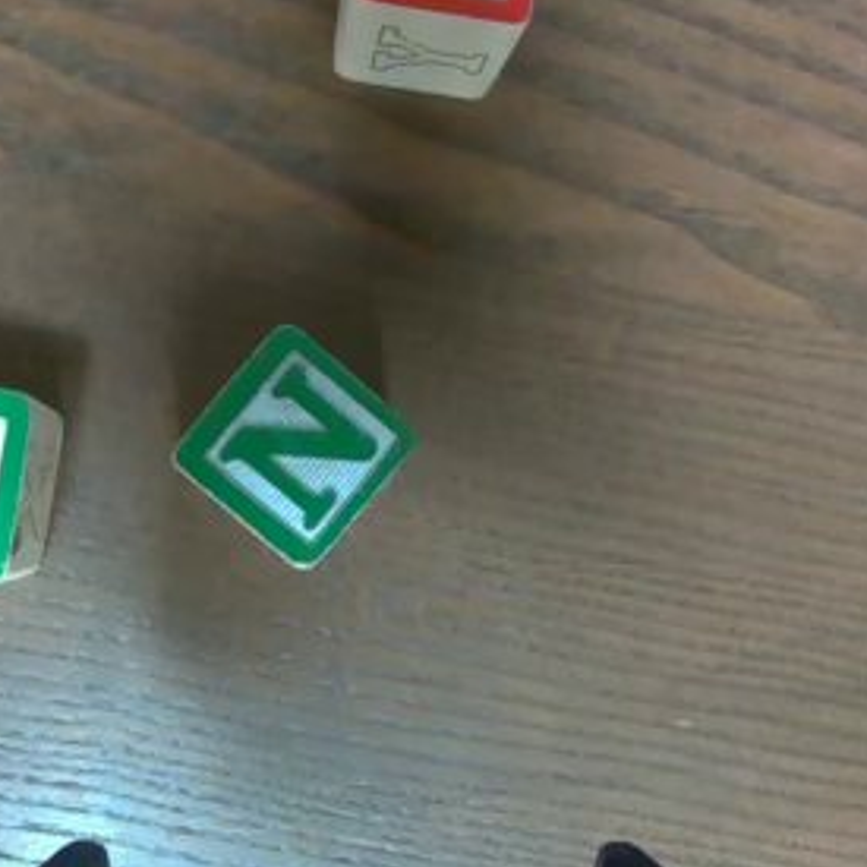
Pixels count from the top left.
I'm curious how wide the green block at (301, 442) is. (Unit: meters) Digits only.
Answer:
0.029
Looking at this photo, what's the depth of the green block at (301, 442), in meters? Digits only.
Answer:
0.164
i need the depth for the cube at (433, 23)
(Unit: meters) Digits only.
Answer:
0.168
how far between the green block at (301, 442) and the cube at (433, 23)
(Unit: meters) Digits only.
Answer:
0.073
